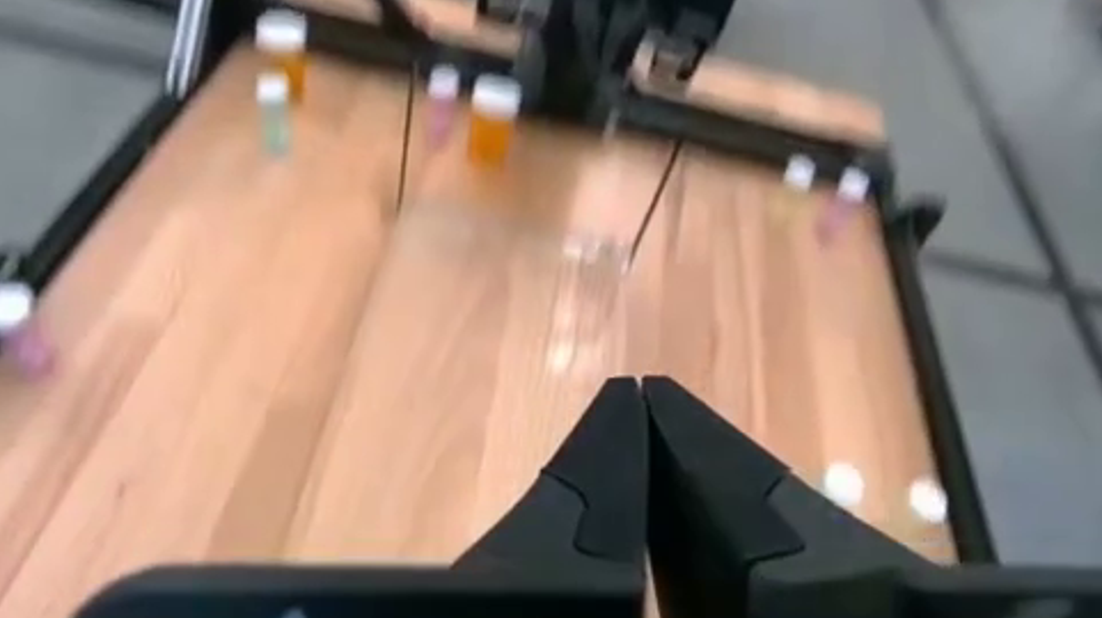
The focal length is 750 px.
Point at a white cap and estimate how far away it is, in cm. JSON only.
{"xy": [496, 90], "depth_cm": 70.3}
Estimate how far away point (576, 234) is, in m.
0.64
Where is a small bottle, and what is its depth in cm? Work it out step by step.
Location: (276, 115)
Endpoints: (271, 73), (276, 153)
Span in pixels = √((276 − 271)² + (153 − 73)²) = 80 px
True span ≈ 7.2 cm
Distance from the camera = focal length × true span ÷ span in pixels = 750 × 7.2 ÷ 80 = 67.5 cm
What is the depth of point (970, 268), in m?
2.19
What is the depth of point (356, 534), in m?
0.43
